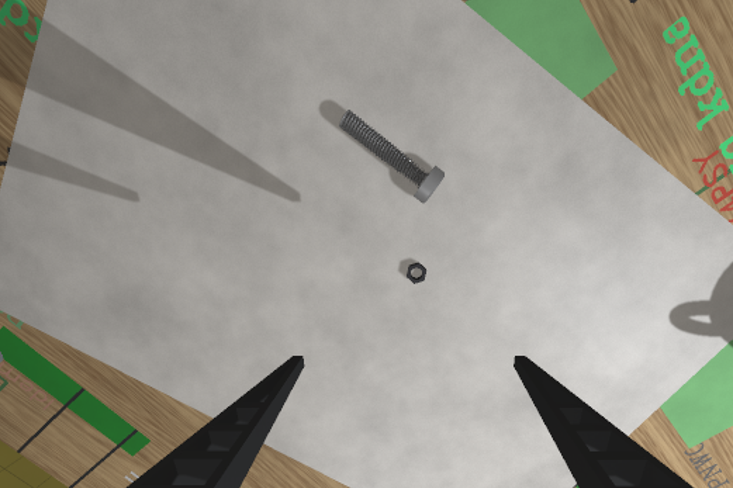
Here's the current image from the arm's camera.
### Exercise: find the lateral displacement from the fingertips to the nut. (Unit: millimeters) Tell me briefly.
6 millimeters right.

### How far is the fingertip position from the bolt (millimeters)? Tell me briefly.
About 130 millimeters.

### how far is the nut in front of gripper along the direction its pointing
(Unit: millimeters) Tell me briefly.
110 millimeters in the pointing direction.

### If you want to line up with the spot at (23, 349), is it a left or a right move? Tell me briefly.
Easy: left.

